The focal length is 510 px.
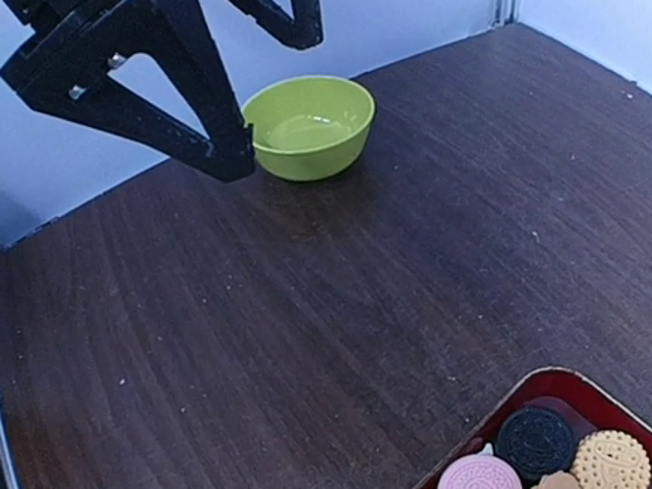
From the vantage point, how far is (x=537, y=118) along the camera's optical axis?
0.462m

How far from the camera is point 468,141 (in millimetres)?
445

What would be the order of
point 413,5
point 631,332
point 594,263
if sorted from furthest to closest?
point 413,5 > point 594,263 > point 631,332

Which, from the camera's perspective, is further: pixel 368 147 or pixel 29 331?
pixel 368 147

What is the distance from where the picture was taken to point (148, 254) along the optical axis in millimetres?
393

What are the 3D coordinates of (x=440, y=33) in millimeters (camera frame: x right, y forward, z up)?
(145, 623, 282)

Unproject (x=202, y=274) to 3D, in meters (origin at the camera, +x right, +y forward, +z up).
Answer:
(-0.092, 0.372, -0.022)

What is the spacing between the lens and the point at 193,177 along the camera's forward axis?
45.0 cm

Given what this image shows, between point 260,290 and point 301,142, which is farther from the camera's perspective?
point 301,142

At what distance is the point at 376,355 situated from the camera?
1.024 feet

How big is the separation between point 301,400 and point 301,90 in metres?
0.278

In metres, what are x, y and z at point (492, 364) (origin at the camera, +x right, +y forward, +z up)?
(0.103, 0.298, -0.074)

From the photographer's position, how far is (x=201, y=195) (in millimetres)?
432

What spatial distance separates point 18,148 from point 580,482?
53.3 centimetres

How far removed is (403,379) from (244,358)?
10.3 centimetres

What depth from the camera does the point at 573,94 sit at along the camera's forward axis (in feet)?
1.599

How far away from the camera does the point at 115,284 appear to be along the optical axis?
1.235 ft

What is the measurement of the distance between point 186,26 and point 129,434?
10.27 inches

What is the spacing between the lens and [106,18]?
0.112 metres

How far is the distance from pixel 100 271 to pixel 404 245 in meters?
0.243

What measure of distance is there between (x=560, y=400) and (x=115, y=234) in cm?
36.5

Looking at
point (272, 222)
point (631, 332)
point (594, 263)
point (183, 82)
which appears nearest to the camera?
point (183, 82)

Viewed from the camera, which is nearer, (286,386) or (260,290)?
(286,386)
